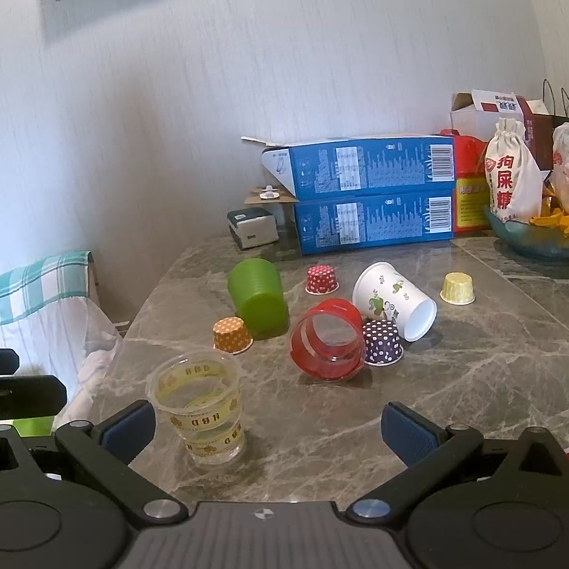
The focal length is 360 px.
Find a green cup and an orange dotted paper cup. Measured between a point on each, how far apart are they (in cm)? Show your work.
Green cup: pixel (255, 290), depth ≈ 42.7 cm
Orange dotted paper cup: pixel (231, 335), depth ≈ 41.1 cm
Difference across the image ≈ 5.9 cm
Depth difference = 42.7 − 41.1 = 1.6 cm
Distance = √(difference across the image² + depth difference²) = √(5.9² + 1.6²) = 6.1 cm
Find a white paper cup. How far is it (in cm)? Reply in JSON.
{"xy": [383, 295], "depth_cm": 37.2}
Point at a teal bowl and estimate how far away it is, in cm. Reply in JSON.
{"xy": [532, 240], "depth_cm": 44.7}
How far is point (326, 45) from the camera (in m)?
0.670
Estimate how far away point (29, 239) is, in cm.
88.1
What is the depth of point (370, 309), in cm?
38.8
